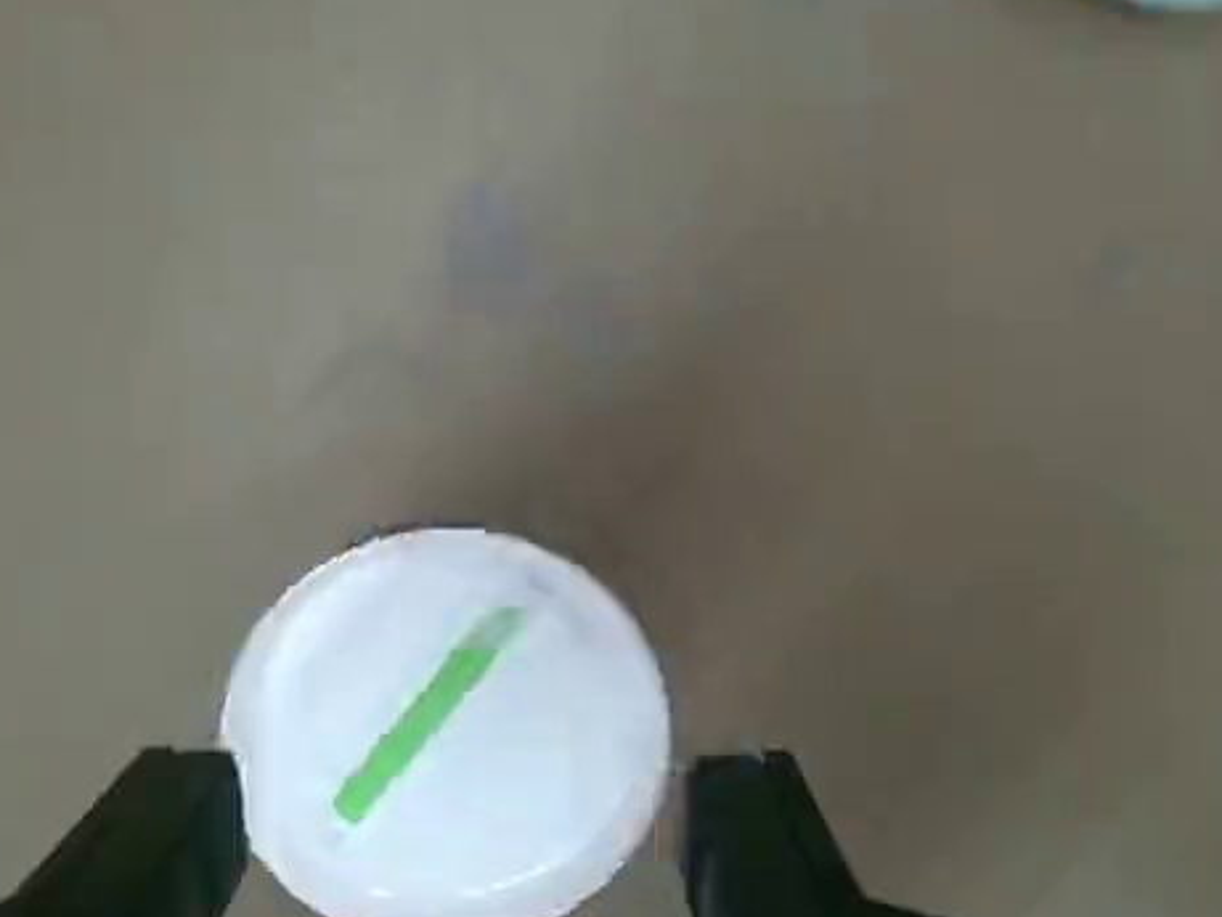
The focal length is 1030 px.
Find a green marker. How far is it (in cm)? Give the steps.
Location: (428, 716)
Opposite edges: (341, 818), (512, 608)
Span in pixels = √((512 − 341)² + (818 − 608)²) = 271 px
True span ≈ 11.6 cm
Distance = focal length × true span / span in pixels = 1030 × 11.6 / 271 = 44.1 cm
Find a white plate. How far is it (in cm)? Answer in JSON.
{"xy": [565, 756], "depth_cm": 43.7}
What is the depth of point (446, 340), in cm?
42.3
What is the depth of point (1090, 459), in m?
0.445
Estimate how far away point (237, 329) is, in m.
0.418
